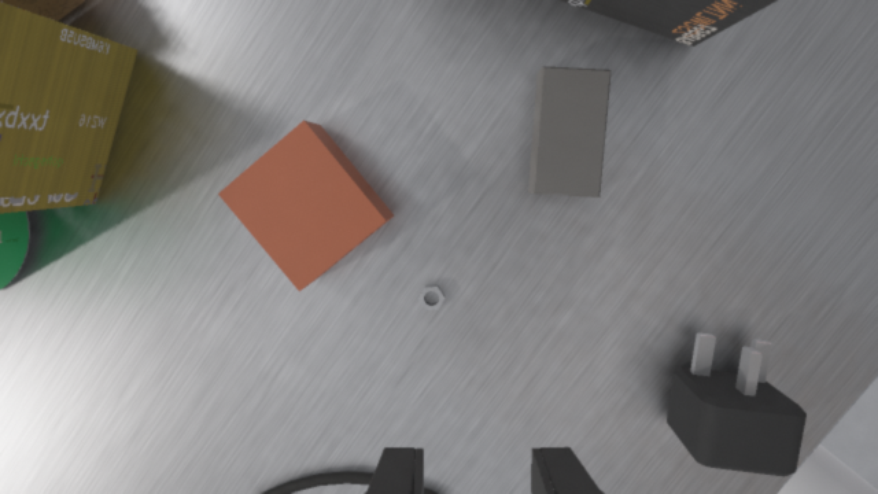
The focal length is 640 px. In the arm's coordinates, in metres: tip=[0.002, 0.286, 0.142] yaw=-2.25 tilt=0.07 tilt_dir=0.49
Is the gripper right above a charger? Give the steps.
Charger: pixel (736, 413)
Spot straight below the gripper: (475, 323)
Offset right in the picture ≈ 0.092 m
Offset up in the picture ≈ -0.021 m
Picture right, in the arm's axes = (cos(yaw), sin(yaw)) = (cos(-2.25), sin(-2.25)) = (-0.628, -0.778)
Picture up, in the arm's axes = (-sin(yaw), cos(yaw)) = (0.778, -0.628)
Move = offset right × picture right + offset up × picture up = 0.092 × (-0.628, -0.778) + (-0.021) × (0.778, -0.628) = (-0.074, -0.058) m
New position = tip + move = (0.002, 0.286) + (-0.074, -0.058) = (-0.072, 0.228) m
Length of the move = √((-0.074)² + (-0.058)²) = 0.094 m
Lined up (within 0.02 m)? 0.094 ≥ 0.02, so no
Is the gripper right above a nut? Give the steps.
Nut: pixel (431, 305)
Spot straight below the gripper: (475, 323)
Offset right in the picture ≈ -0.020 m
Offset up in the picture ≈ 0.009 m
Picture right, in the arm's axes = (cos(yaw), sin(yaw)) = (cos(-2.25), sin(-2.25)) = (-0.628, -0.778)
Picture up, in the arm's axes = (-sin(yaw), cos(yaw)) = (0.778, -0.628)
Move = offset right × picture right + offset up × picture up = -0.020 × (-0.628, -0.778) + 0.009 × (0.778, -0.628) = (0.020, 0.010) m
New position = tip + move = (0.002, 0.286) + (0.020, 0.010) = (0.022, 0.296) m
Length of the move = √(0.020² + 0.010²) = 0.022 m
Lined up (within 0.02 m)? 0.022 ≥ 0.02, so no
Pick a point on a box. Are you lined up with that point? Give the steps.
Box: pixel (56, 110)
Spot straight below the gripper: (475, 323)
Offset right in the picture ≈ -0.152 m
Offset up in the picture ≈ 0.086 m
Picture right, in the arm's axes = (cos(yaw), sin(yaw)) = (cos(-2.25), sin(-2.25)) = (-0.628, -0.778)
Picture up, in the arm's axes = (-sin(yaw), cos(yaw)) = (0.778, -0.628)
Move = offset right × picture right + offset up × picture up = -0.152 × (-0.628, -0.778) + 0.086 × (0.778, -0.628) = (0.162, 0.064) m
New position = tip + move = (0.002, 0.286) + (0.162, 0.064) = (0.164, 0.350) m
Length of the move = √(0.162² + 0.064²) = 0.174 m
Lined up (within 0.02 m)? 0.174 ≥ 0.02, so no
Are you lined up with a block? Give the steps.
Block: pixel (306, 203)
Spot straight below the gripper: (475, 323)
Offset right in the picture ≈ -0.066 m
Offset up in the picture ≈ 0.052 m
Picture right, in the arm's axes = (cos(yaw), sin(yaw)) = (cos(-2.25), sin(-2.25)) = (-0.628, -0.778)
Picture up, in the arm's axes = (-sin(yaw), cos(yaw)) = (0.778, -0.628)
Move = offset right × picture right + offset up × picture up = -0.066 × (-0.628, -0.778) + 0.052 × (0.778, -0.628) = (0.082, 0.019) m
New position = tip + move = (0.002, 0.286) + (0.082, 0.019) = (0.084, 0.305) m
Length of the move = √(0.082² + 0.019²) = 0.084 m
Lined up (within 0.02 m)? 0.084 ≥ 0.02, so no
